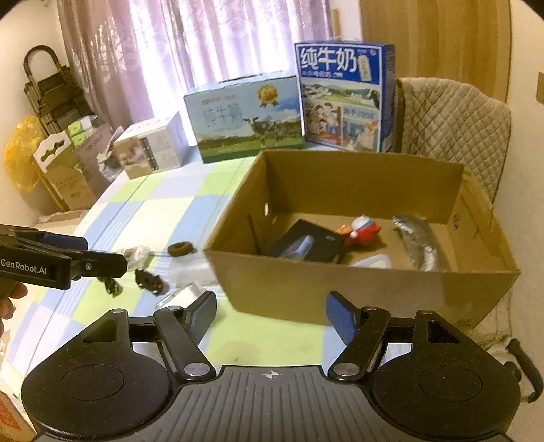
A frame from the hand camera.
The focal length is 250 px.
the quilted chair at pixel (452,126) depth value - 20 in.
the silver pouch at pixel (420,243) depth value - 12 in.
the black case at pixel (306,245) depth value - 14 in.
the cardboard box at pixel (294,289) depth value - 10 in.
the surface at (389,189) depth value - 14 in.
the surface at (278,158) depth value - 15 in.
